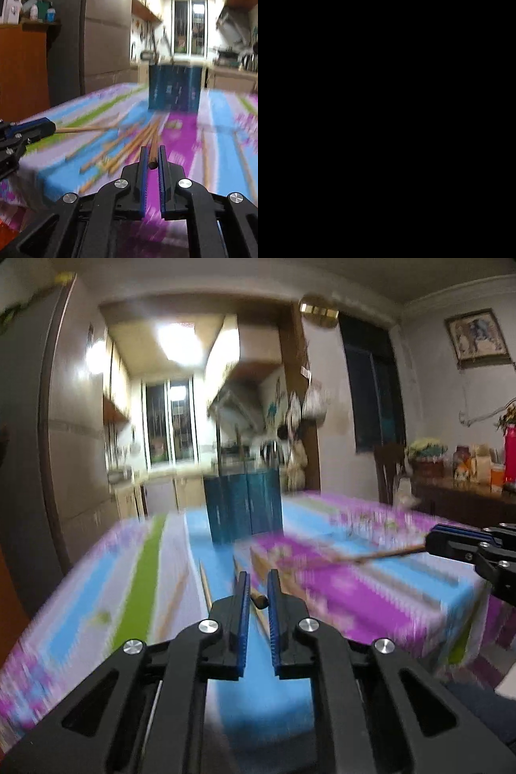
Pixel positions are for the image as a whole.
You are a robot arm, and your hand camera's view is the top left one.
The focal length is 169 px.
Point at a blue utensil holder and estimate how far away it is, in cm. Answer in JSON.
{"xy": [174, 89], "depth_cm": 44.7}
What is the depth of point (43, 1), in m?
0.73
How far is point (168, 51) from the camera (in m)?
3.47
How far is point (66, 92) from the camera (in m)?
0.99
